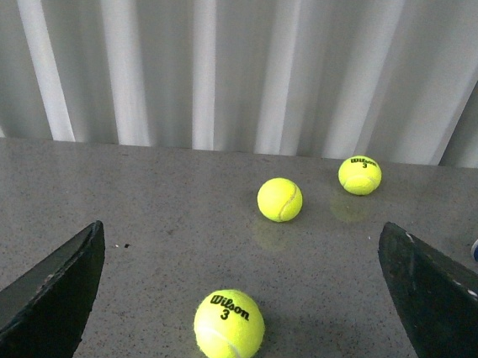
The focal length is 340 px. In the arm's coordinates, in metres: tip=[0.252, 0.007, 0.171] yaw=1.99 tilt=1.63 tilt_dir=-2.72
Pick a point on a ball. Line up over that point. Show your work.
Ball: at (228, 326)
Where the gripper would land: below the picture
Gap right in the picture ≈ 0.015 m
Gap up in the picture ≈ 0.125 m
Picture right, in the arm's axes = (cos(yaw), sin(yaw)) = (cos(1.99), sin(1.99)) = (-0.407, 0.913)
Picture up, in the arm's axes = (-sin(yaw), cos(yaw)) = (-0.913, -0.407)
Move = gap right * picture right + gap up * picture up = 0.015 * (-0.407, 0.913) + 0.125 * (-0.913, -0.407) = (-0.120, -0.037) m
Target = tip + move = (0.252, 0.007) + (-0.120, -0.037) = (0.132, -0.030) m
Distance to move = sqrt((-0.120)^2 + (-0.037)^2) = 0.126 m
Lined up already (within 0.02 m)? 0.126 >= 0.02, so no
